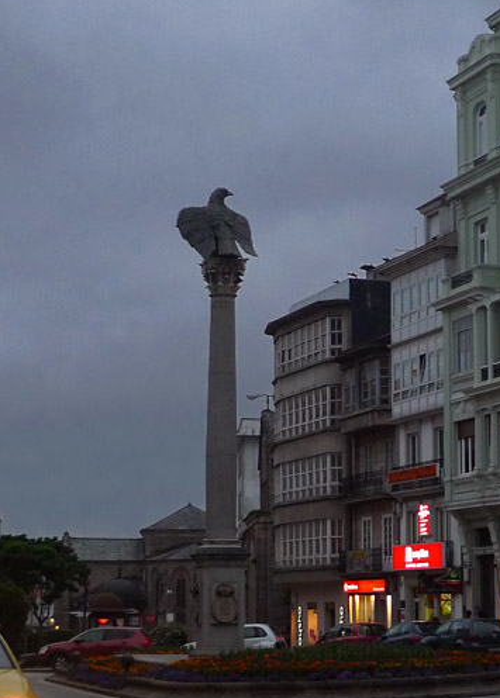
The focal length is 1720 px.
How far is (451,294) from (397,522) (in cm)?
1478

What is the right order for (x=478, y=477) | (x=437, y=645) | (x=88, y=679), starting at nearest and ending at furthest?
(x=88, y=679)
(x=437, y=645)
(x=478, y=477)

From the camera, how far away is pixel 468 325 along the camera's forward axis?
2552 inches

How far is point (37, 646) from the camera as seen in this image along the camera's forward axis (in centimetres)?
7832

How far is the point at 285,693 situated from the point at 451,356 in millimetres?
38488

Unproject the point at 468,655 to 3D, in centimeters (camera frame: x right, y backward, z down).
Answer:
(419, -3289, 588)

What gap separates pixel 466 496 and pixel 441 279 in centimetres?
1185

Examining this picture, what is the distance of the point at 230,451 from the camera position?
40652mm

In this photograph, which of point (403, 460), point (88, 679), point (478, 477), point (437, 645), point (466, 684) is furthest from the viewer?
point (403, 460)

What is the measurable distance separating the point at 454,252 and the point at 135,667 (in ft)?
129

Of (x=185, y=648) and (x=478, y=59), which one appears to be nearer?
(x=185, y=648)

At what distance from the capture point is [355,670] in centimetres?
3002

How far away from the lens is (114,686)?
33654 millimetres

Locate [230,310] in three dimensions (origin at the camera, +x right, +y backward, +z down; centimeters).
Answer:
(-47, -4155, -94)

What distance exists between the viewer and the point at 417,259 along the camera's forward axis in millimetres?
74232

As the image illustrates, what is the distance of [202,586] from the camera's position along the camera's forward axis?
3991 cm

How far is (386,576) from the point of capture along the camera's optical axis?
252 feet

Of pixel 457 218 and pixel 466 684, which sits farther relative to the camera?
pixel 457 218

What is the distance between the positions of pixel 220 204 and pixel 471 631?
13568 millimetres

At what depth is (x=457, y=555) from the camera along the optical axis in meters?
68.8

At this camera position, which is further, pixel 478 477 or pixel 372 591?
pixel 372 591

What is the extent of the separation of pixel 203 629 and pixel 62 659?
9.47 m

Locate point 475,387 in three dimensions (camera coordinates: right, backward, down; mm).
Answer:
(8214, -62382, 1415)
